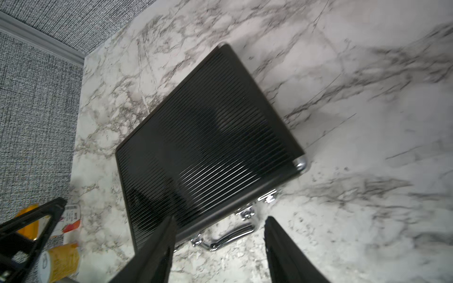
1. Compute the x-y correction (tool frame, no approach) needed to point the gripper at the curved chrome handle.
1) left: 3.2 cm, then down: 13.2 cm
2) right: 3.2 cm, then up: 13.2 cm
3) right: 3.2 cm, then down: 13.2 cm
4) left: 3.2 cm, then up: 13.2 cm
3
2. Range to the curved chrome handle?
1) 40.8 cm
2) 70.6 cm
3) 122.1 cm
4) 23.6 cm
4
